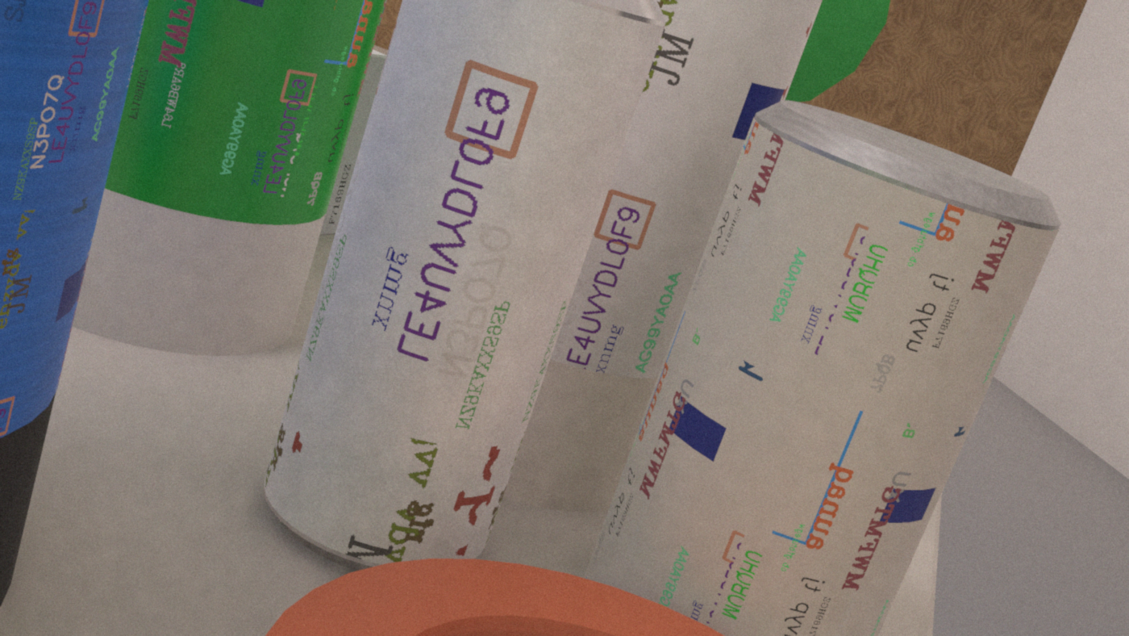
| the can at [821, 377] z-depth | 26.1 cm |
| the point at [393, 277] z-depth | 27.2 cm |
| the point at [924, 254] z-depth | 25.3 cm |
